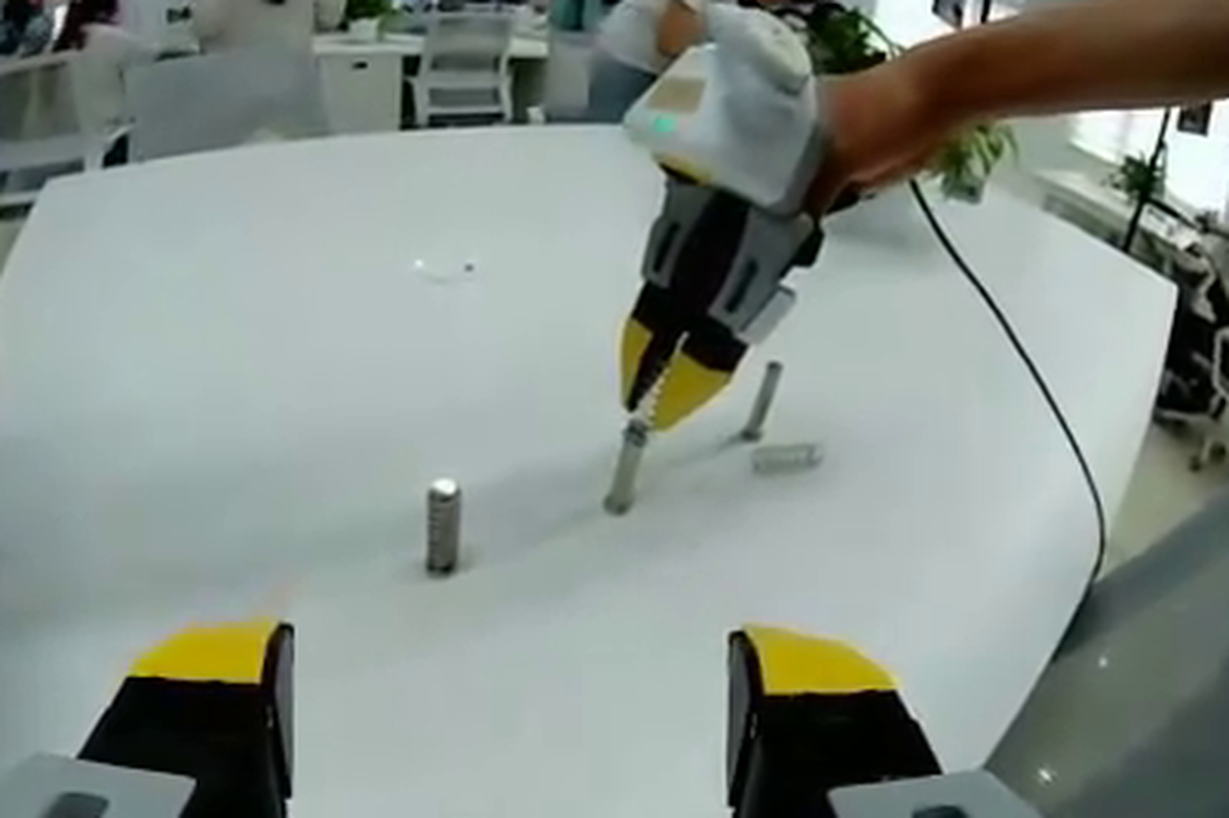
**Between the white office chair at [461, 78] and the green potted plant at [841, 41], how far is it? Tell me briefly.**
About 249.2 cm, straight-line.

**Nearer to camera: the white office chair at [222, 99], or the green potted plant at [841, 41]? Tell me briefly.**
The green potted plant is closer.

